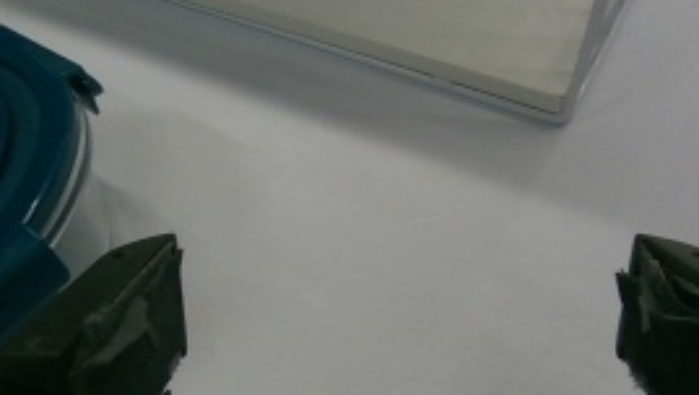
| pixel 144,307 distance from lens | 0.080 metres |
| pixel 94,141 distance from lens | 0.269 metres |
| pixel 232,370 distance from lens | 0.192 metres |
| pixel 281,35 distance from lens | 0.306 metres |
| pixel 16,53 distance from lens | 0.200 metres |
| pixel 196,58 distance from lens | 0.303 metres |
